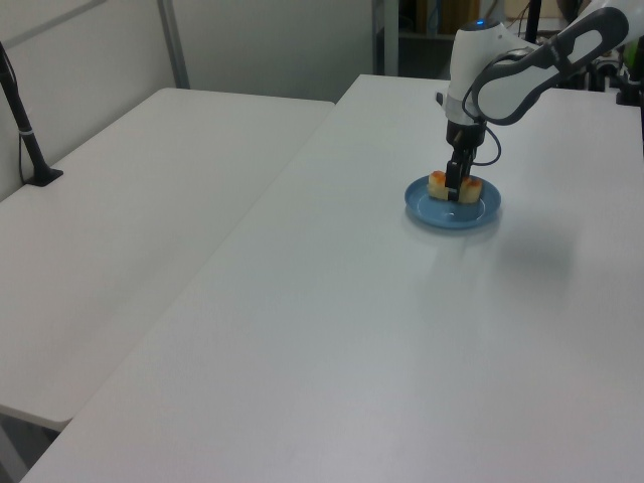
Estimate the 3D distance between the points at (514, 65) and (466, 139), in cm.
22.4
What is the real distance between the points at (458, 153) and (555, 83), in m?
0.28
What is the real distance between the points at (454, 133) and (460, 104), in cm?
6.8
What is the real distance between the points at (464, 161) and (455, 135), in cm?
5.9
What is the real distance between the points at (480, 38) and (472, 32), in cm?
1.7
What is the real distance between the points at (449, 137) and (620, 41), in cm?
36.8
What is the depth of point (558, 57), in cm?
92.9
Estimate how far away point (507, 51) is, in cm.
105.9
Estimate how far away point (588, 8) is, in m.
0.91
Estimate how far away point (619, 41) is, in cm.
89.2
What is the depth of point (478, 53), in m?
1.06
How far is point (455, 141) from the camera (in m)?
1.19
